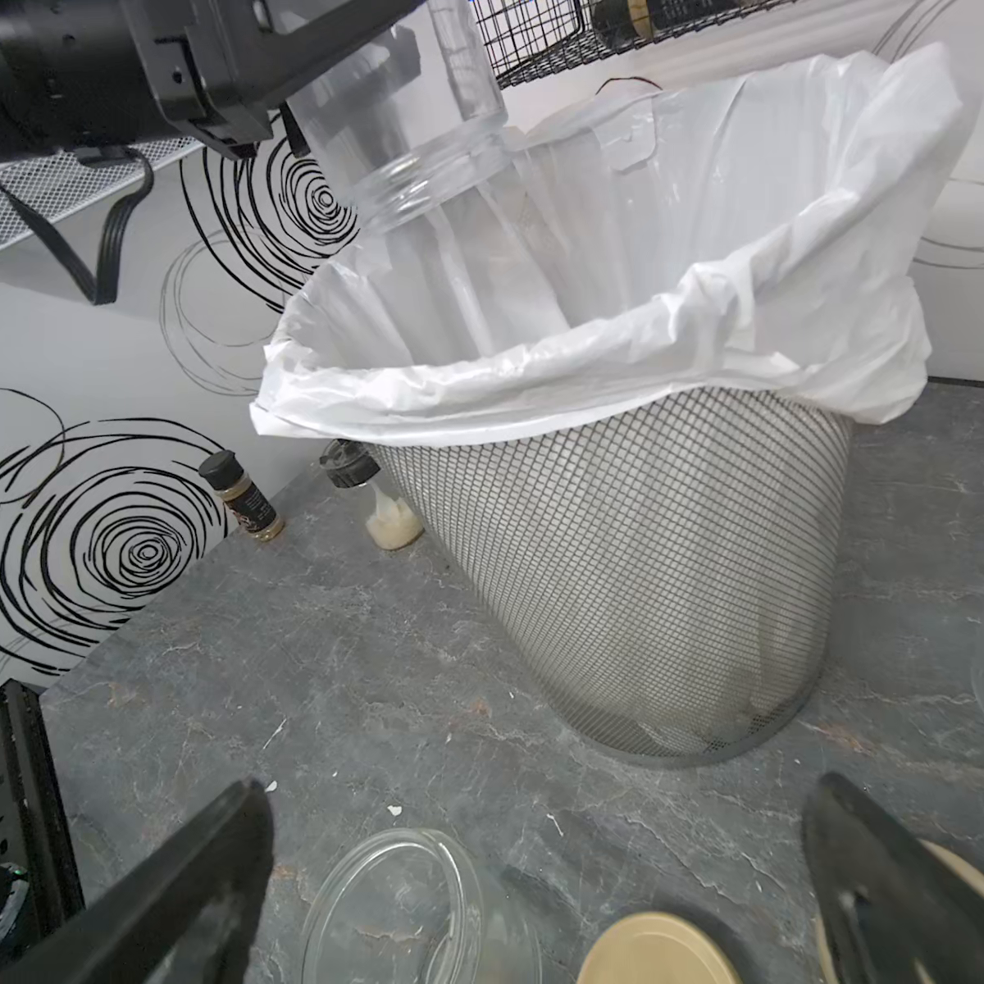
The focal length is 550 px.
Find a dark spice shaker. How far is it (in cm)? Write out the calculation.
Pixel: (240, 494)
Edges: (210, 455), (274, 537)
Size in the image = sqrt((274 - 210)^2 + (537 - 455)^2) = 104 px
True size ≈ 11.4 cm
Distance from the camera = focal length * true size / size in the image = 550 * 11.4 / 104 = 60.3 cm
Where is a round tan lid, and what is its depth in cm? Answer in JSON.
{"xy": [650, 948], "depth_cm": 26.6}
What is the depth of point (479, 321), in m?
0.341
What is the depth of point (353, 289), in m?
0.285
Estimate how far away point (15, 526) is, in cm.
61.7
